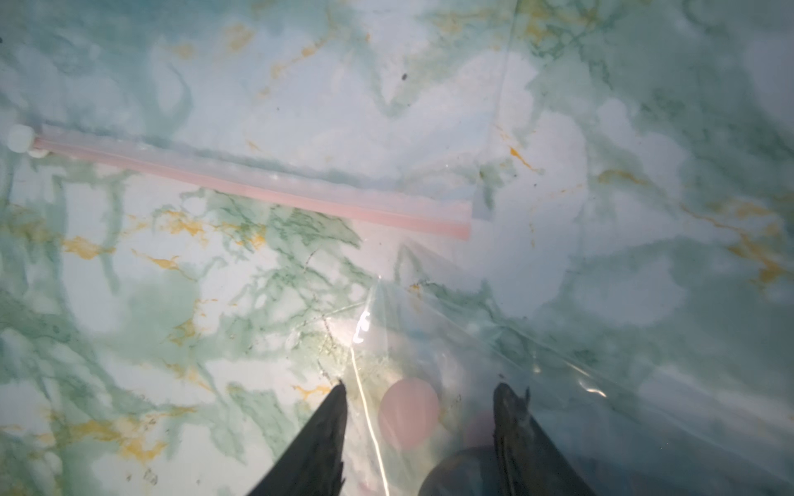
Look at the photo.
The Euclidean distance from the gripper fingertips to the bag at (532, 373) is 6 centimeters.
